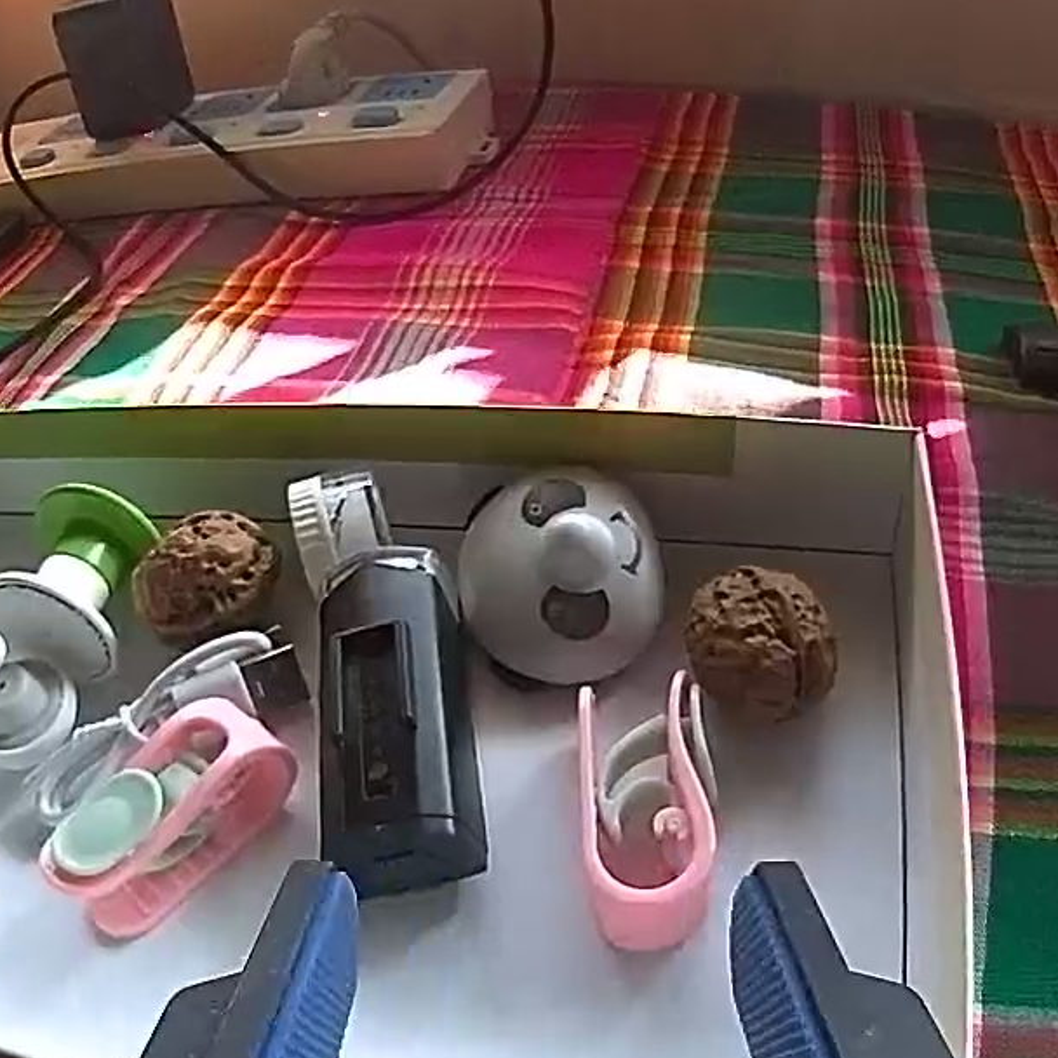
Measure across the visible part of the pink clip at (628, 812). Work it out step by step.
Physical size ≈ 2.2 cm
Opposite edges: (582, 814), (712, 810)
Apparent size = √((712 − 582)² + (814 − 810)²) = 130 px
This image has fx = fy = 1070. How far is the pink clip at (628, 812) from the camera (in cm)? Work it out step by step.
Depth = focal length × physical size / apparent size = 1070 × 2.2 / 130 = 18.1 cm
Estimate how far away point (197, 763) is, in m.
0.187
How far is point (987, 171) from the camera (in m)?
0.368
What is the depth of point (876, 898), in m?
0.173
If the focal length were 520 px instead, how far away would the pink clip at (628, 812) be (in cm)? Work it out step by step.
Depth = focal length × physical size / apparent size = 520 × 2.2 / 130 = 8.8 cm
